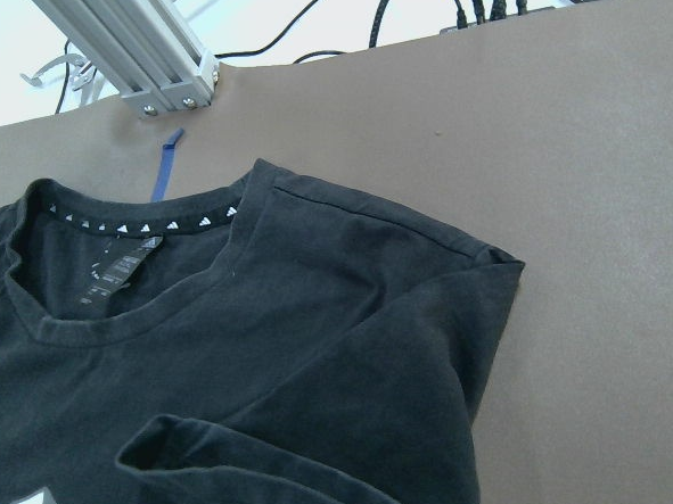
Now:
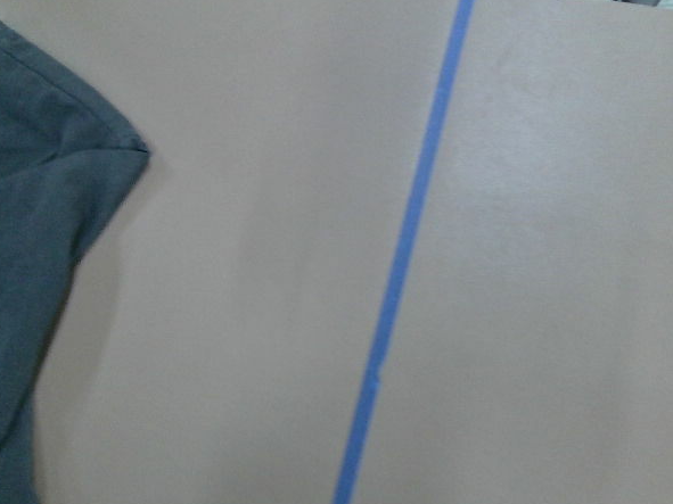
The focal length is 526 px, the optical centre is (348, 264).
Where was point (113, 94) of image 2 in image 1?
[429, 207]
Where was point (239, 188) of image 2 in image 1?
out of view
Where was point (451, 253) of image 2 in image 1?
out of view
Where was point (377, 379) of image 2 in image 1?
out of view
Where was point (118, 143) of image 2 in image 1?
[472, 260]
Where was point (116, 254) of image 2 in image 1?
[518, 421]
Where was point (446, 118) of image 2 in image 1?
out of view
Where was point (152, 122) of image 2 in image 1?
[497, 226]
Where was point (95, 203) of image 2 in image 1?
[467, 348]
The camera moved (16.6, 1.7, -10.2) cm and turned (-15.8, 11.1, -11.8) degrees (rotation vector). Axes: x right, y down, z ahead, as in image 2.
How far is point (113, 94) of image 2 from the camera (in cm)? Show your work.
In image 1: (429, 207)
Lens distortion: small
Corrected for the turn = (429, 207) rotated by (15.8, -11.1, 11.8) degrees = (355, 63)
Parallax in x = 355 - 113 = 242 px
Pixels from centre = 355 - 348 = 7 px
Depth = (focal length * move right - pixels from centre * move ahead) / parallax = (526 * 16.6 - 7 * (-10.2)) / 242 = (8731.6 - (-71.4)) / 242 = 8803 / 242 = 36.4 cm
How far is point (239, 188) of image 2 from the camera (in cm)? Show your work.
In image 1: out of view, so can't triangulate
Depth by eye ≈ 33.9 cm
